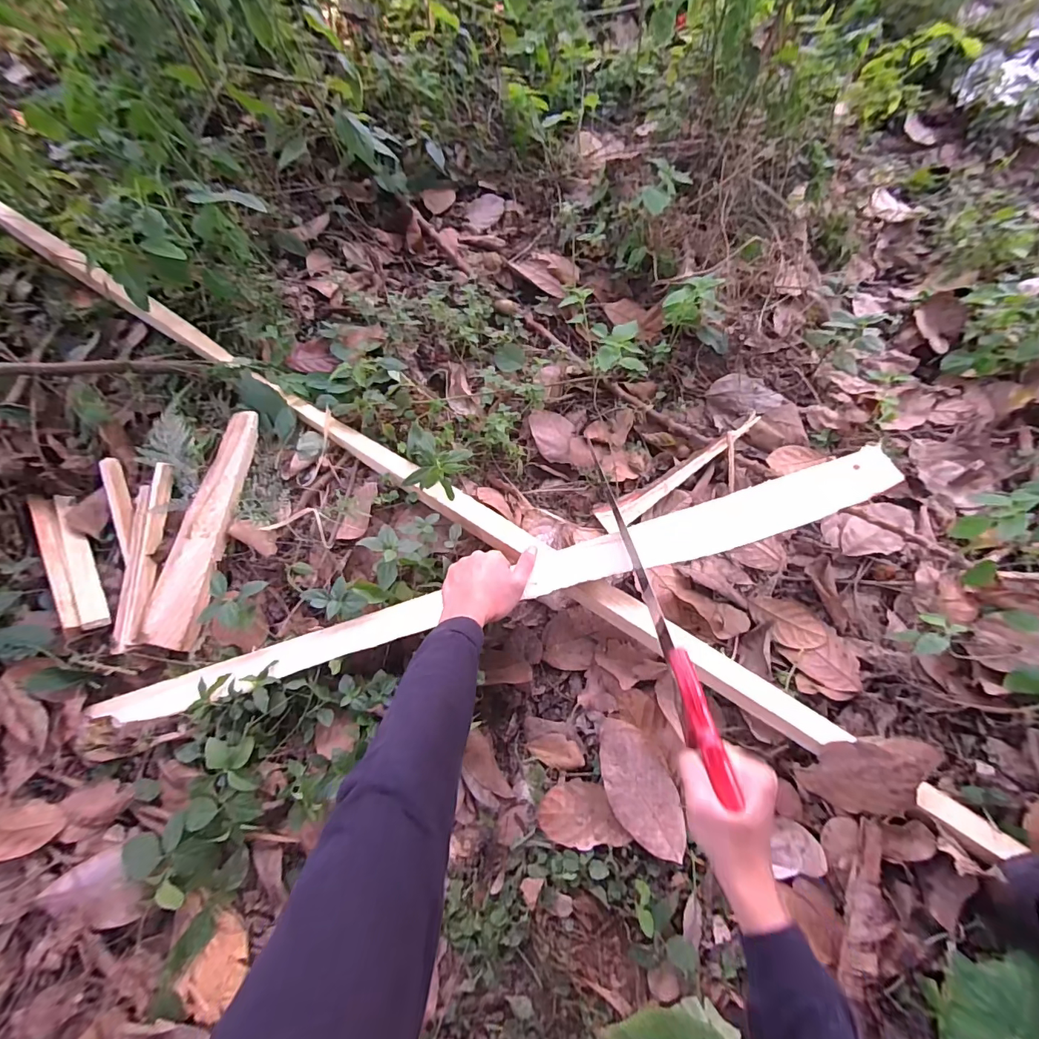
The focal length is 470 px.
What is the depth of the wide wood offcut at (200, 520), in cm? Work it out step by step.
Endpoints: (242, 411), (166, 649)
Actual size ~ 36.4 cm
Apparent size = sqrt((242 - 166)**2 + (649 - 411)**2) = 250 px
Distance = focal length * actual size / apparent size = 470 * 36.4 / 250 = 68.4 cm
